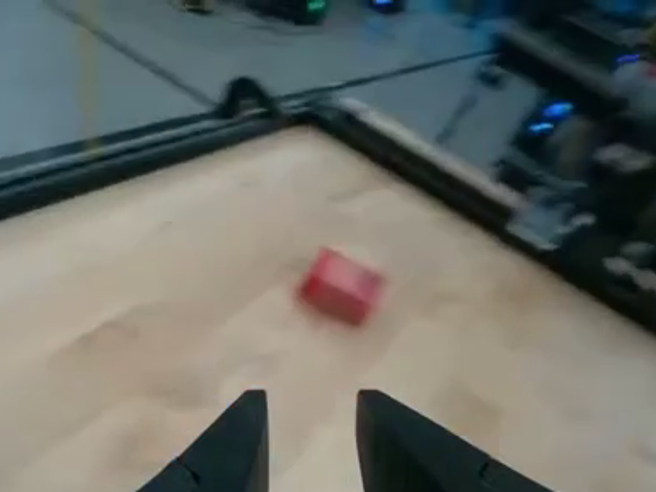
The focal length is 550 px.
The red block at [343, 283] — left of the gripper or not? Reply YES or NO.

NO

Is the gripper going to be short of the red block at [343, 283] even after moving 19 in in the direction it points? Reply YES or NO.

NO

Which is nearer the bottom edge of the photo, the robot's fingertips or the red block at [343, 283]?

the robot's fingertips

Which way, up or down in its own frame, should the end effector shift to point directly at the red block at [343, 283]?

down

